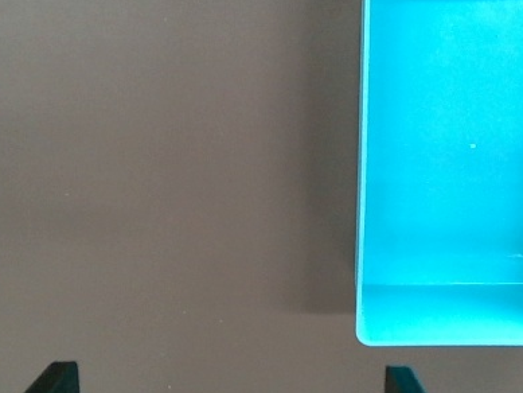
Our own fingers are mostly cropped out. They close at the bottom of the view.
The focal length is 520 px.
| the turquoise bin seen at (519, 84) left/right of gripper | right |
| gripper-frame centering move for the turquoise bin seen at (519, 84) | right 25 centimeters and up 12 centimeters |
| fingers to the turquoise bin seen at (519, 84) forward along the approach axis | 34 centimeters |
